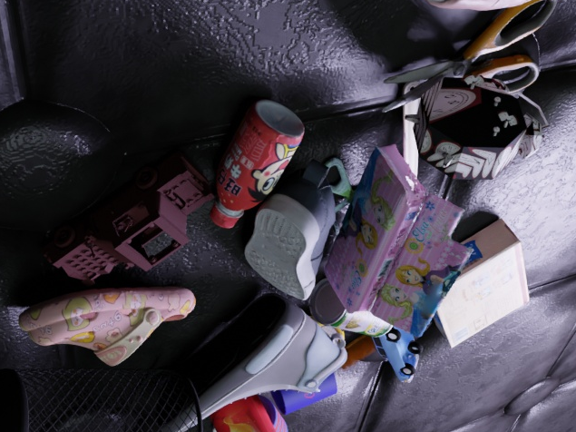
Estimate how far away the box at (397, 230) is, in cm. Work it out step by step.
Edge pixels: (410, 168), (346, 312)
Actual size across the line of sight ≈ 18.6 cm
Apparent size = sqrt((410 - 346)^2 + (312 - 168)^2) = 158 px
Focal length ≈ 830 px
Depth = focal length * actual size / apparent size = 830 * 18.6 / 158 = 97.7 cm
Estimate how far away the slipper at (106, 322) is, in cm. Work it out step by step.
Edge pixels: (19, 316), (188, 316)
Actual size across the line of sight ≈ 18.4 cm
Apparent size = 188 - 19 = 169 px
Depth = focal length * actual size / apparent size = 830 * 18.4 / 169 = 90.4 cm
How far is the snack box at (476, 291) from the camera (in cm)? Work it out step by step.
Edge pixels: (436, 314), (524, 261)
Actual size across the line of sight ≈ 16.0 cm
Apparent size = sqrt((524 - 436)^2 + (314 - 261)^2) = 103 px
Depth = focal length * actual size / apparent size = 830 * 16.0 / 103 = 128.9 cm
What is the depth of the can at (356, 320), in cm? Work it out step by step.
Edge pixels: (315, 287), (384, 334)
Actual size across the line of sight ≈ 11.7 cm
Apparent size = sqrt((384 - 315)^2 + (334 - 287)^2) = 83 px
Depth = focal length * actual size / apparent size = 830 * 11.7 / 83 = 117.0 cm
